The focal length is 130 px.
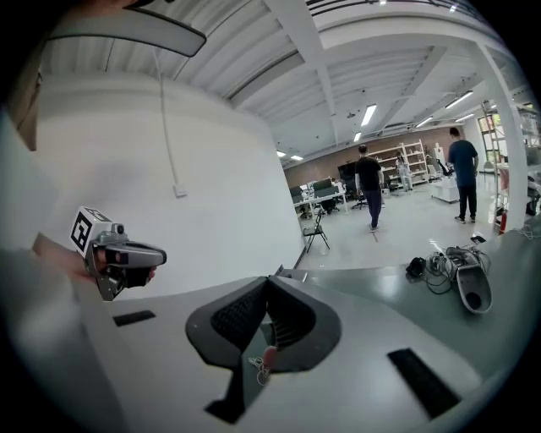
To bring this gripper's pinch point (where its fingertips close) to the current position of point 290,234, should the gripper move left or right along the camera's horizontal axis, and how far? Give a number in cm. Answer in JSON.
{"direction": "right", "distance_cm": 36.2}

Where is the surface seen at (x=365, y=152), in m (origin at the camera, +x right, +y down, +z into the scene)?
(2.040, -1.329, 2.195)

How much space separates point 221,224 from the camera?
1.120 m

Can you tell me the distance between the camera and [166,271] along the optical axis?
66.6 centimetres

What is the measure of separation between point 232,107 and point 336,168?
14.629ft

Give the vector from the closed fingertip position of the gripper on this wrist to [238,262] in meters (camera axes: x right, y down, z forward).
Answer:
(-0.300, 0.417, 1.085)

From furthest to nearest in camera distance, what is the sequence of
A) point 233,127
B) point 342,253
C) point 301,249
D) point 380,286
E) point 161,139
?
point 301,249 > point 342,253 > point 233,127 > point 380,286 > point 161,139

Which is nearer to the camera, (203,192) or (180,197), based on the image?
(180,197)

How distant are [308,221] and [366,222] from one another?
6.377 ft

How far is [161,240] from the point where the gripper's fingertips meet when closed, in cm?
92.1

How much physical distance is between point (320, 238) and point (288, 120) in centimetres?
295.0

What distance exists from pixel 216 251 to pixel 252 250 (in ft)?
1.465

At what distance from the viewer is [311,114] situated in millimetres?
2487

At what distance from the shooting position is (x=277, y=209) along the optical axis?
2.008m

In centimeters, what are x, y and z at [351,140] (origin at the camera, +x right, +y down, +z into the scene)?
(333.9, -304.6, 430.3)

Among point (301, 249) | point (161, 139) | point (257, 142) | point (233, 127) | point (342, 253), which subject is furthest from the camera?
point (301, 249)

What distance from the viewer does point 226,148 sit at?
1320mm

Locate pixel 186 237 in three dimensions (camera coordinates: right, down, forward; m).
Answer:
(-0.616, 0.165, 0.836)

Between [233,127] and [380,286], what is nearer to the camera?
[380,286]

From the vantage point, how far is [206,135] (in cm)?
110.7

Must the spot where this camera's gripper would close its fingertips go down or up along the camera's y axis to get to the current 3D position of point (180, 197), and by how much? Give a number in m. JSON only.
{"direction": "up", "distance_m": 0.184}

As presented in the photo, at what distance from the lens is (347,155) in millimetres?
4451

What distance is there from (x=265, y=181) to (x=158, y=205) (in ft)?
4.593

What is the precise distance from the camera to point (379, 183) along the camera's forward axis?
2.125 meters

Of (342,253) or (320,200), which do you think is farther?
(320,200)

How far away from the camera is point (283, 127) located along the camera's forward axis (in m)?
2.847

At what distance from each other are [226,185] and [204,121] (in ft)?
2.499
